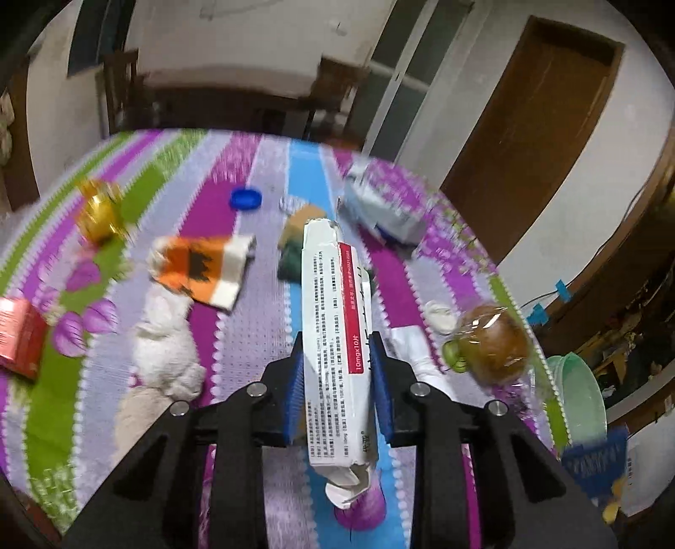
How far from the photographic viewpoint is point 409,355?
20.1 cm

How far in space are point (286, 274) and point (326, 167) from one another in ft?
0.906

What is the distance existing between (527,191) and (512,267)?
59.1 centimetres

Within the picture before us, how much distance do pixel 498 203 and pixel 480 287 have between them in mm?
1749

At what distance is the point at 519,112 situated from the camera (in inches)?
51.20

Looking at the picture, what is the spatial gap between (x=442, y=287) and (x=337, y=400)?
24.8cm

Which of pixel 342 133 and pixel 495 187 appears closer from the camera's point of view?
pixel 495 187

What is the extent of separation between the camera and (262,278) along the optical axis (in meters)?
0.225

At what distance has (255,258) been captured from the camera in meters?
0.238

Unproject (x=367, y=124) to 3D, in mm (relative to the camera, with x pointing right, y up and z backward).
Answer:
(257, 1432, -2080)

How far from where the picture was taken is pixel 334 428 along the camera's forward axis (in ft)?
0.273

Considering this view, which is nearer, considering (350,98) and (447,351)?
(447,351)

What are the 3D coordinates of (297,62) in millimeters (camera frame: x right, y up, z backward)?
(-329, 1675, -1456)

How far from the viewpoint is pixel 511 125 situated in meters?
1.409

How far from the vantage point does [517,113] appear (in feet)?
4.357

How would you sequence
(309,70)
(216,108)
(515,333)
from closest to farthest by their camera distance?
(515,333) < (216,108) < (309,70)

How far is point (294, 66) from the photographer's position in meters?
1.479

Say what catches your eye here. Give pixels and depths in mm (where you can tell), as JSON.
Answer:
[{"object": "striped tablecloth", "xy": [253, 304], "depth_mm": 204}, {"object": "white carton", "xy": [338, 338], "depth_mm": 101}, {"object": "gold foil ball", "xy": [99, 211]}, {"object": "blue cap", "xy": [245, 199], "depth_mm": 286}, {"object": "crushed white pack", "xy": [380, 207], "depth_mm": 295}, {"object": "red box", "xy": [17, 334]}]
